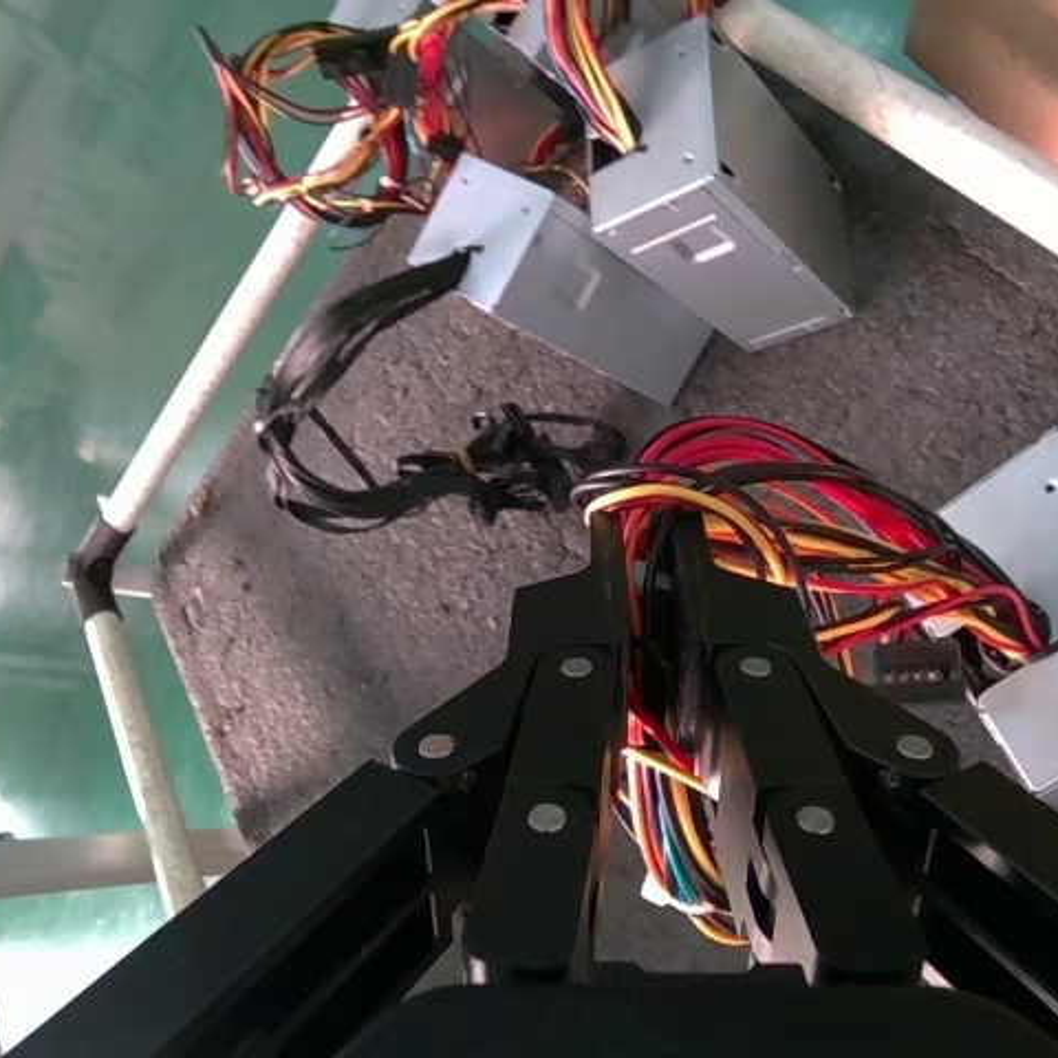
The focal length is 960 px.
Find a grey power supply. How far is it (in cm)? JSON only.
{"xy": [717, 208], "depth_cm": 41.6}
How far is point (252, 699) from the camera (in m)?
0.79
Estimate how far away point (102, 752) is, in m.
2.79
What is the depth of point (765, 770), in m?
0.10
